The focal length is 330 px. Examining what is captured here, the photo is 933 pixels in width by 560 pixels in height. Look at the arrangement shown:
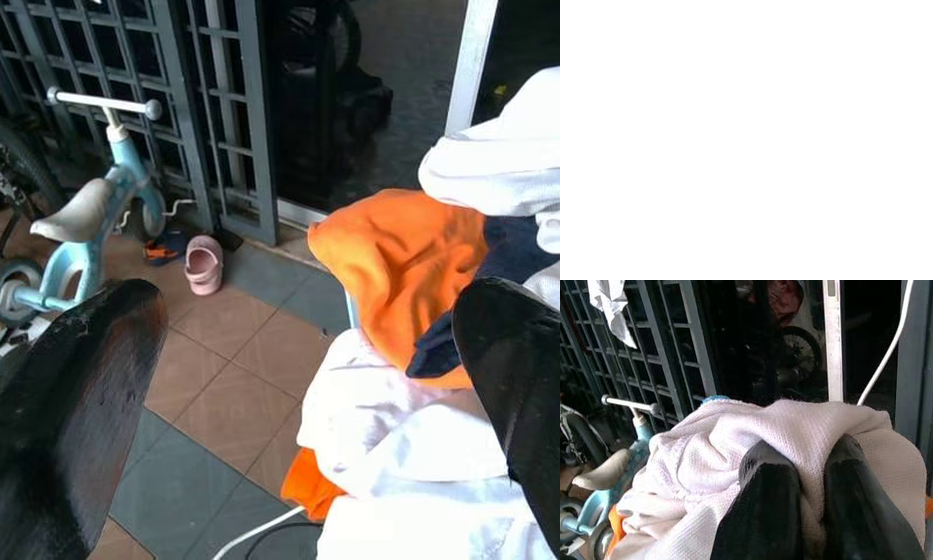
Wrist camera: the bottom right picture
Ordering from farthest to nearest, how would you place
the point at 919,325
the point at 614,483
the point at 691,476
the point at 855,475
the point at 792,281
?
the point at 614,483 > the point at 792,281 > the point at 919,325 > the point at 691,476 > the point at 855,475

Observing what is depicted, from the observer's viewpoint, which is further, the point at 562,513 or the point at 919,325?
the point at 562,513

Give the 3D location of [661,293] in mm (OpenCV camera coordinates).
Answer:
(-276, -415, 1133)

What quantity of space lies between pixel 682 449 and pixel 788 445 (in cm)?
7.2

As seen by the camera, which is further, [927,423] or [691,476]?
[927,423]

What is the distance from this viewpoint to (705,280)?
1.06 metres

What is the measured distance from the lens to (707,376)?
114.6 cm

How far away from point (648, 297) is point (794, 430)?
1.17 meters

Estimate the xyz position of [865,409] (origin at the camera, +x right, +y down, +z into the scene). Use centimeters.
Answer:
(3.5, -0.3, 9.6)

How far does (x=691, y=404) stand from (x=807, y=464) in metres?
1.28

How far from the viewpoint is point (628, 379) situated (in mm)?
1570

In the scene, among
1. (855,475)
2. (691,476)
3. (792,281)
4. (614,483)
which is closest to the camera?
(855,475)

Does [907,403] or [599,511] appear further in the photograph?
[599,511]

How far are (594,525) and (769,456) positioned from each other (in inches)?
55.77

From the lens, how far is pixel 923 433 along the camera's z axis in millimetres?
688

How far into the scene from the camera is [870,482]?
0.07 meters

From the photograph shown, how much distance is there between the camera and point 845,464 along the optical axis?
0.226 feet

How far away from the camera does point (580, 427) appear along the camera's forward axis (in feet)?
4.79

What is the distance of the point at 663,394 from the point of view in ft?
4.60

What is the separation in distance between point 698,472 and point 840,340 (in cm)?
85.8

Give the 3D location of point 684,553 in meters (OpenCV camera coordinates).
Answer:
(-0.018, 0.040, 0.101)

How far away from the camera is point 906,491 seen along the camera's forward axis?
0.10m

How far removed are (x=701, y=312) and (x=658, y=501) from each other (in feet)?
3.22
